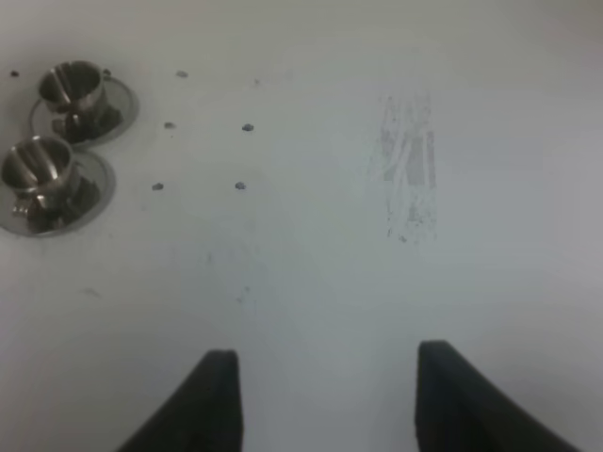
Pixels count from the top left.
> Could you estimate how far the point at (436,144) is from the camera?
About 485mm.
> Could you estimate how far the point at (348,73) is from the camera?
About 547mm.
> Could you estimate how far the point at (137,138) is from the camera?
About 507mm.
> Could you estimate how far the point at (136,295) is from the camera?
About 409mm.
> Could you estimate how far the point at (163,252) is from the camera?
About 430mm.
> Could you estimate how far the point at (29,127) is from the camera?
About 516mm.
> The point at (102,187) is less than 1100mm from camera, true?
Yes.
